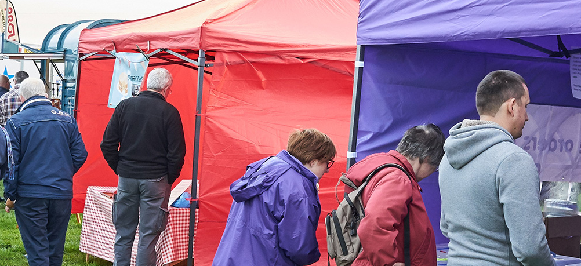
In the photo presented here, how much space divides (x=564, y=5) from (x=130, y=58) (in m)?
4.11

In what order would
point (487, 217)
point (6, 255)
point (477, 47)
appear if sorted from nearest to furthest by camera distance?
point (487, 217), point (477, 47), point (6, 255)

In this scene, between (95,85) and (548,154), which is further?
(95,85)

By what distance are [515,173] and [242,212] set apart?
132 centimetres

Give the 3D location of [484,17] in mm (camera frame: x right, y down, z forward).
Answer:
(767, -455, 3037)

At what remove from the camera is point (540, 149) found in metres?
4.36

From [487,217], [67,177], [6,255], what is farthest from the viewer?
[6,255]

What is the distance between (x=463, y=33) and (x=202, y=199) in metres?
2.93

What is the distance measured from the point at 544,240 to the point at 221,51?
11.4ft

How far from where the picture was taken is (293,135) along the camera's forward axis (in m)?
3.46

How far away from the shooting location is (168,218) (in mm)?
5756

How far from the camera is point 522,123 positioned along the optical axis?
270 cm

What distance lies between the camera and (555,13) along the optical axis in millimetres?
2761

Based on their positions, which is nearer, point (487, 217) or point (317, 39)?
point (487, 217)

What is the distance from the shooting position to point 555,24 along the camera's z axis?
9.00 feet

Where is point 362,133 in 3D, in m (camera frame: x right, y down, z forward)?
(0.36, 0.00, 3.82)

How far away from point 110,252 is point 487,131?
174 inches

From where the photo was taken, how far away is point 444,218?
2855 millimetres

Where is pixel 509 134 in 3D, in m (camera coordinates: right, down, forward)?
(0.77, 0.00, 2.68)

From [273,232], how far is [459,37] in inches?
44.4

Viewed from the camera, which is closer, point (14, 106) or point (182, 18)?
point (182, 18)

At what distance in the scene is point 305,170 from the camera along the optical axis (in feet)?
11.0

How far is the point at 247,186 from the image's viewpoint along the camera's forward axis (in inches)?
131
